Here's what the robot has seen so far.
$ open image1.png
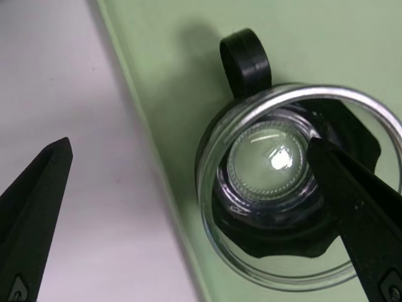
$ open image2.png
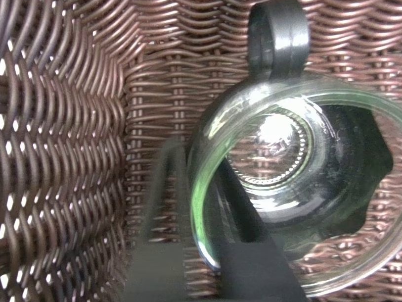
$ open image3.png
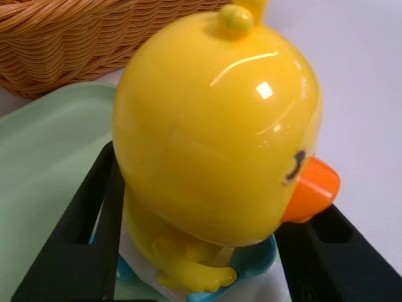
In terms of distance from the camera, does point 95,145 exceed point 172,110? Yes
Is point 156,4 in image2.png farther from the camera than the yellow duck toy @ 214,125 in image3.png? Yes
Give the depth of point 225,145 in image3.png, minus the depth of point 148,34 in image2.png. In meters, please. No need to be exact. -0.09 m
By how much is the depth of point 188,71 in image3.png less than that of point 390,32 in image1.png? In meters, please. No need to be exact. 0.08 m
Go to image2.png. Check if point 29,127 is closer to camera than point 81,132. Yes
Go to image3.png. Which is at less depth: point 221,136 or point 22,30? Point 221,136
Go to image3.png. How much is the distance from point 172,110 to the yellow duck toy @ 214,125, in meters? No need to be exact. Roughly 0.01 m
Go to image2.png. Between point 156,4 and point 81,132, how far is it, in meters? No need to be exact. Roughly 0.07 m
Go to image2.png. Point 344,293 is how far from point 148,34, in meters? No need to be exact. Roughly 0.17 m
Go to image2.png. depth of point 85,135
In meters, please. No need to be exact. Roughly 0.14 m
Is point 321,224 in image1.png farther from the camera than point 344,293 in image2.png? No
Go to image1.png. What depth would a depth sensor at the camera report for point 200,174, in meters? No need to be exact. Roughly 0.12 m
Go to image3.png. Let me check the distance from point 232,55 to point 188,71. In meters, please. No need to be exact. Roughly 0.01 m
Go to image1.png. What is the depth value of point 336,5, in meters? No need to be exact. Roughly 0.15 m
